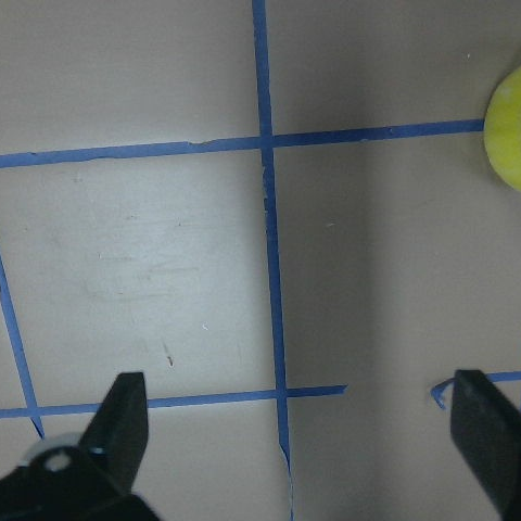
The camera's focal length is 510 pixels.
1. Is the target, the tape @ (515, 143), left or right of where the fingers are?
Right.
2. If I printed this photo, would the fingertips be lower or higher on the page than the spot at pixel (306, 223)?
Lower.
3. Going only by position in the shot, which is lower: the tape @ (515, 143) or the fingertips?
The fingertips.
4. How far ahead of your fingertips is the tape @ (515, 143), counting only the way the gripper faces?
Approximately 9 inches.
